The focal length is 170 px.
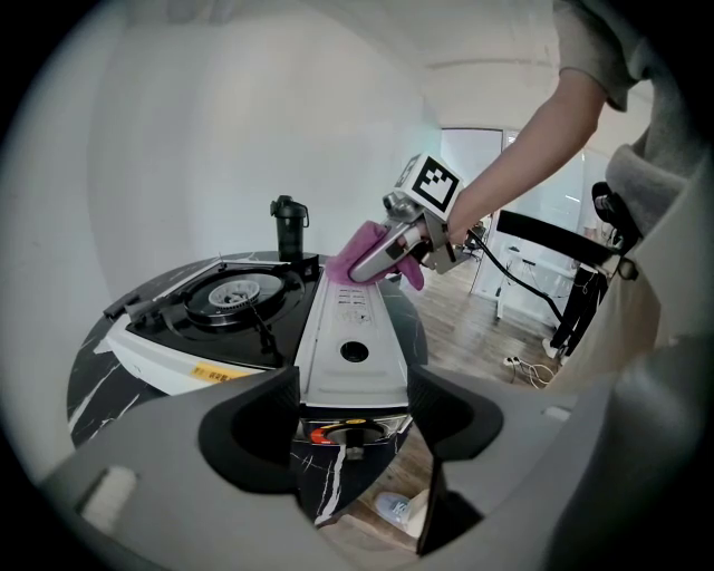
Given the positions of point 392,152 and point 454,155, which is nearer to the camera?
point 392,152

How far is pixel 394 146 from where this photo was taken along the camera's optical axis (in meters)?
1.19

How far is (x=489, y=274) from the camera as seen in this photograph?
1857 millimetres

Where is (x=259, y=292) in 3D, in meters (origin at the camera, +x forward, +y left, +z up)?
(0.189, 0.121, -0.009)

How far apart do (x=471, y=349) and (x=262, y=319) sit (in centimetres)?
150.9

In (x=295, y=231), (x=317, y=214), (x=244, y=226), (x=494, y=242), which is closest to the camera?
(x=295, y=231)

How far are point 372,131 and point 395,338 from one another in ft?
4.70

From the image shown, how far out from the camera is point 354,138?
0.91m

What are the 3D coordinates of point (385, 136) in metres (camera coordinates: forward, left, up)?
(1.074, -0.217, 1.185)

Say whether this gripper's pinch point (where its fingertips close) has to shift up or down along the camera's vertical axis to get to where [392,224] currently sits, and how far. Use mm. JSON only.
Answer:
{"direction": "up", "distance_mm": 138}

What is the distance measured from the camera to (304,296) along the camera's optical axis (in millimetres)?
194

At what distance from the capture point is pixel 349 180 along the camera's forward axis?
102.3cm

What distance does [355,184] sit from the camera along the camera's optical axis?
1067 millimetres

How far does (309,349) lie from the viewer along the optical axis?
12.2 cm

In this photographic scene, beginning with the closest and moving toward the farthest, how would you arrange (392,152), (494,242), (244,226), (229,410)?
(229,410)
(244,226)
(392,152)
(494,242)

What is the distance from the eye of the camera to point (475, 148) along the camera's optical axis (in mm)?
1733

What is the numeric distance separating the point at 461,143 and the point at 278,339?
10.400 feet

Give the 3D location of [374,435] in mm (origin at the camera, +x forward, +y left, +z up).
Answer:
(93, -11, -104)

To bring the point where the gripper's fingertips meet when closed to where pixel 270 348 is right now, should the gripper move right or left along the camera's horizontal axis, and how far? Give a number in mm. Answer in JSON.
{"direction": "left", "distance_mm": 76}

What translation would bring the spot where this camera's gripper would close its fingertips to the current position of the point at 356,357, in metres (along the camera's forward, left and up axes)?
(0.010, 0.009, -0.001)

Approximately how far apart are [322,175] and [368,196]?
43.6cm

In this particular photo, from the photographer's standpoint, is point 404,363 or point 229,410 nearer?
point 229,410

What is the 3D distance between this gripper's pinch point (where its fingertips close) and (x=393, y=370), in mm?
20

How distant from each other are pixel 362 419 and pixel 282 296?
0.504 ft

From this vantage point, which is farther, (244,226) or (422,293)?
(422,293)

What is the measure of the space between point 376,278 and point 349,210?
3.389ft

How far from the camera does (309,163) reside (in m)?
0.79
